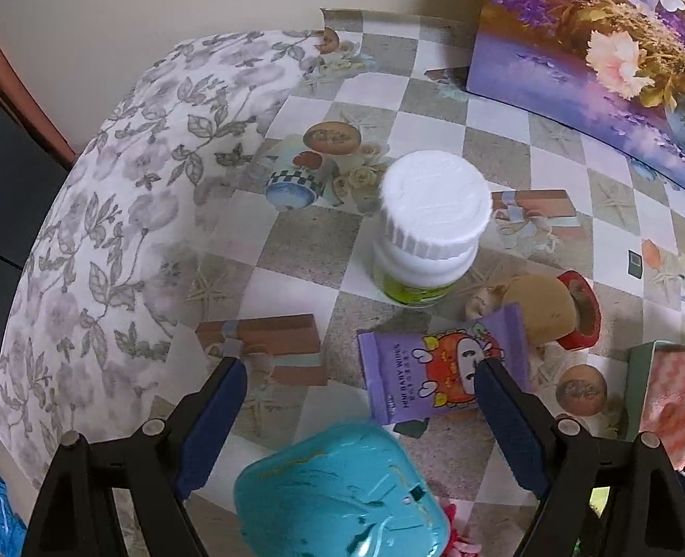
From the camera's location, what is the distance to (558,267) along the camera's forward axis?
21.7 centimetres

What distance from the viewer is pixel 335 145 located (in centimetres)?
27.4

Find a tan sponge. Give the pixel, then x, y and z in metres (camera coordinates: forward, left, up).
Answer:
(539,305), at (0.172, -0.121, -0.017)

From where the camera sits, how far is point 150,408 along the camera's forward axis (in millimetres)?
214

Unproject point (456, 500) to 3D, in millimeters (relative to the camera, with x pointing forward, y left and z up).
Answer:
(174, -76, -154)

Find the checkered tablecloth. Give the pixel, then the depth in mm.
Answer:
(428,108), 281 mm

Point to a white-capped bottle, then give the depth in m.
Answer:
(431, 234), 0.127 m

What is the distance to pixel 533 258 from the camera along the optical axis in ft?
0.730

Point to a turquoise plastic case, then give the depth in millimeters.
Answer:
(344,507), 107 millimeters

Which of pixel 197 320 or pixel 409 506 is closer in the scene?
pixel 409 506

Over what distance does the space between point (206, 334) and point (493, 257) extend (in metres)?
0.226

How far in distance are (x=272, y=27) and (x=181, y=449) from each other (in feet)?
1.695

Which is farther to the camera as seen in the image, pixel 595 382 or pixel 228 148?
pixel 228 148

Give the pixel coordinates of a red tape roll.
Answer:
(583, 313)

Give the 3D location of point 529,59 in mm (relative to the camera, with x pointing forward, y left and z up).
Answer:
(224, -182, 217)

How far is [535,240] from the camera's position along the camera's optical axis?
22.7 centimetres

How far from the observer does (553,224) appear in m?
0.229

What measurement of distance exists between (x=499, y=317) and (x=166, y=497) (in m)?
0.182

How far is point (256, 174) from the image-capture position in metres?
0.272

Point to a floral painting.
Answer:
(633,44)

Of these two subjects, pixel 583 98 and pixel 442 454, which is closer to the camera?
pixel 442 454

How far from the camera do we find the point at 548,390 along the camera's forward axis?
0.623 feet

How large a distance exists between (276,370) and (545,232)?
0.237m
